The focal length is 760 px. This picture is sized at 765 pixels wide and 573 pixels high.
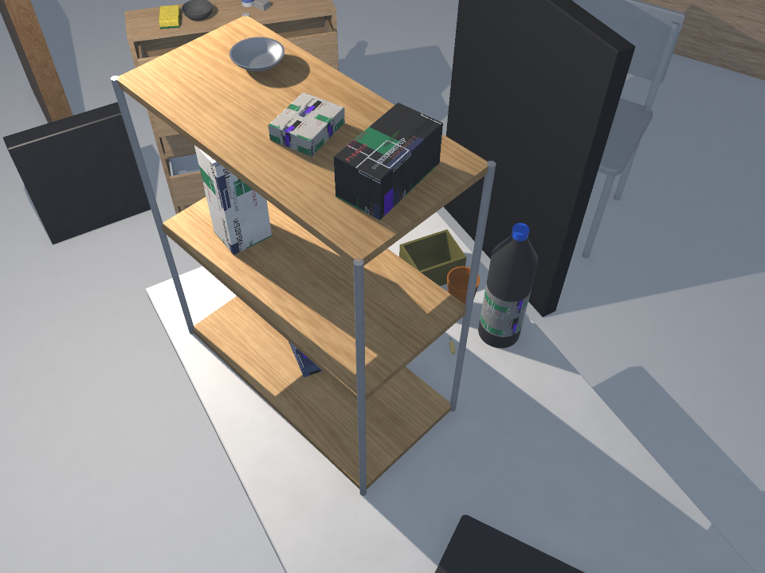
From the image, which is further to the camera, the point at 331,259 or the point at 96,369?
the point at 96,369

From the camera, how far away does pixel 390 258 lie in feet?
4.30

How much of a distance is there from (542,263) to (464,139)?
21.53 inches

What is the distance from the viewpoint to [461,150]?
1026mm

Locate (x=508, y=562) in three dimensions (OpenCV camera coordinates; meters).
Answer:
(0.214, 0.467, 1.289)

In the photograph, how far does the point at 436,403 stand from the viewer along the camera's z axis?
1484 millimetres

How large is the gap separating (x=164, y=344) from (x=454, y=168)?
1953 mm

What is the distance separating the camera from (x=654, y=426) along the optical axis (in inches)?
99.32

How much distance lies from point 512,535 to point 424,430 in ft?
0.81

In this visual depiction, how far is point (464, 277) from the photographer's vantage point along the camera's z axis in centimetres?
161.4

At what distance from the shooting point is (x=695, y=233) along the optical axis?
309.1 cm

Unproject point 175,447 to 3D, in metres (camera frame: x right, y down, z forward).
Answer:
(-0.666, 0.519, 2.454)

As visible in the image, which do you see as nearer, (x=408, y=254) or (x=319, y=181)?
(x=319, y=181)

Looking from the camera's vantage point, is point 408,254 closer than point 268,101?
No

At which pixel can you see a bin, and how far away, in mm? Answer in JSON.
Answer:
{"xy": [433, 255], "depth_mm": 1747}

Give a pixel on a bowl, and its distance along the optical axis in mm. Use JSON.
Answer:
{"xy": [256, 53], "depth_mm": 1158}

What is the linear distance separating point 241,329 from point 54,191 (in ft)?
5.33

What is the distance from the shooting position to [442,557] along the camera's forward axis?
1294mm

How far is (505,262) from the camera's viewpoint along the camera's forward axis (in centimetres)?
140.5
